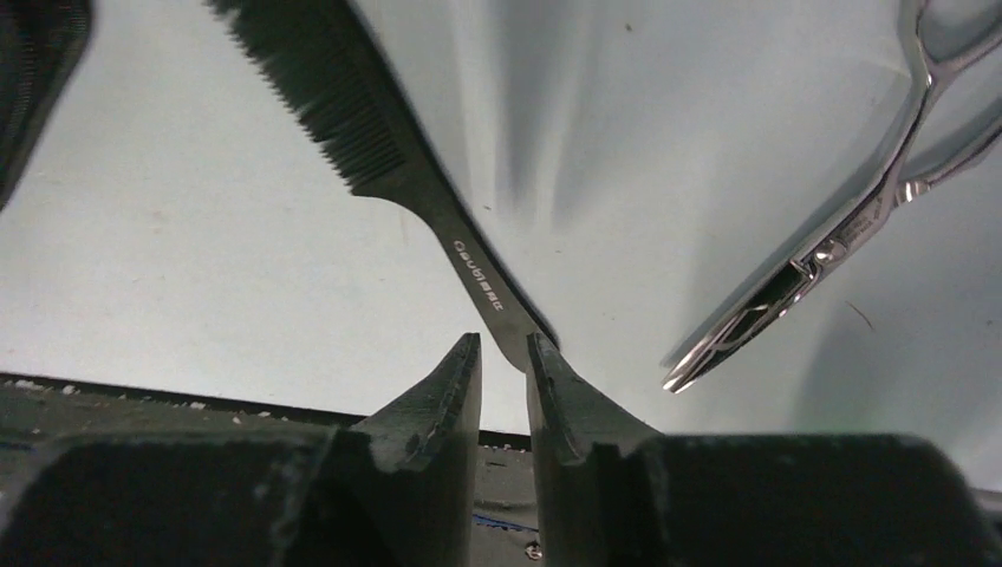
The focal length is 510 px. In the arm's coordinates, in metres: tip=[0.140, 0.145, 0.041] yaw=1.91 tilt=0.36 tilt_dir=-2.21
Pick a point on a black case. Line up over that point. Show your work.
Black case: pixel (43, 24)
Where the gripper would land: (522, 285)
Error right in the picture ≈ -0.132 m
Error up in the picture ≈ 0.080 m
Picture right, in the arm's axes = (cos(yaw), sin(yaw)) = (cos(1.91), sin(1.91)) = (-0.333, 0.943)
Picture up, in the arm's axes = (-sin(yaw), cos(yaw)) = (-0.943, -0.333)
Move = error right × picture right + error up × picture up = -0.132 × (-0.333, 0.943) + 0.080 × (-0.943, -0.333) = (-0.031, -0.151) m
Goal = tip + move = (0.140, 0.145) + (-0.031, -0.151) = (0.109, -0.006) m
Length of the move = √((-0.031)² + (-0.151)²) = 0.154 m
Already lined up (within 0.02 m)? 0.154 ≥ 0.02, so no
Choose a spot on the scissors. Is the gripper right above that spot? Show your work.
Scissors: pixel (892, 189)
Where the gripper would land: (522, 285)
Error right in the picture ≈ 0.099 m
Error up in the picture ≈ 0.045 m
Picture right, in the arm's axes = (cos(yaw), sin(yaw)) = (cos(1.91), sin(1.91)) = (-0.333, 0.943)
Picture up, in the arm's axes = (-sin(yaw), cos(yaw)) = (-0.943, -0.333)
Move = error right × picture right + error up × picture up = 0.099 × (-0.333, 0.943) + 0.045 × (-0.943, -0.333) = (-0.075, 0.078) m
Goal = tip + move = (0.140, 0.145) + (-0.075, 0.078) = (0.065, 0.223) m
Length of the move = √((-0.075)² + 0.078²) = 0.108 m
Lined up (within 0.02 m)? 0.108 ≥ 0.02, so no
